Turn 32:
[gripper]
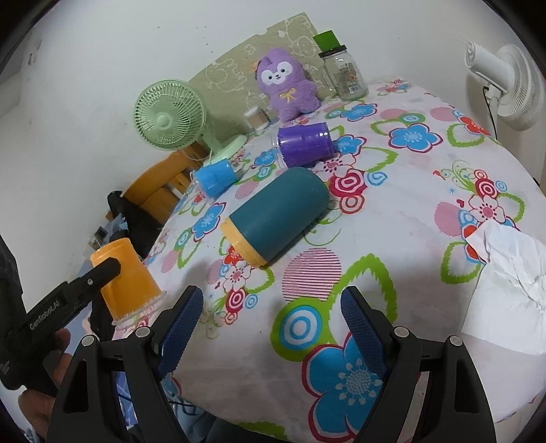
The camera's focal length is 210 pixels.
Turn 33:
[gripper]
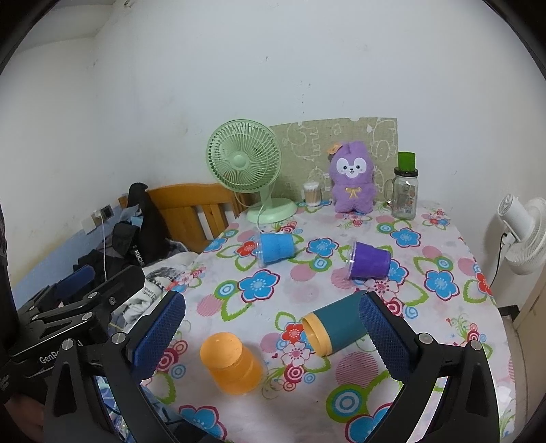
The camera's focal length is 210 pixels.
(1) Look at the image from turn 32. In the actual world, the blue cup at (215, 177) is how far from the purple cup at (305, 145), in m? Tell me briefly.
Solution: Just about 0.196 m.
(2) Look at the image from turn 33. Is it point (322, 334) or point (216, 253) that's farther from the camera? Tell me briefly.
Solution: Point (216, 253), by depth.
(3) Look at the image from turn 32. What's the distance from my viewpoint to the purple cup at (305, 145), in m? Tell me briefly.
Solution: 0.267 m.
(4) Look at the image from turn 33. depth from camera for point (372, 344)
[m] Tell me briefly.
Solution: About 0.246 m from the camera.
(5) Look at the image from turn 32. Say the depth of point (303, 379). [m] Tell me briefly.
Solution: Somewhere near 0.125 m.
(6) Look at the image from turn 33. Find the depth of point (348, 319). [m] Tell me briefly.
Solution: Around 0.243 m.
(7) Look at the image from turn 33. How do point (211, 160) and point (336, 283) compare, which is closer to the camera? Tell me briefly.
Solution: Point (336, 283) is closer to the camera.
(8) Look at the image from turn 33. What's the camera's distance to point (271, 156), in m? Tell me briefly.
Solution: Maybe 0.527 m.
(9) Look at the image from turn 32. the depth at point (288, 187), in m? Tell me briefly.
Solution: Its depth is about 0.200 m.
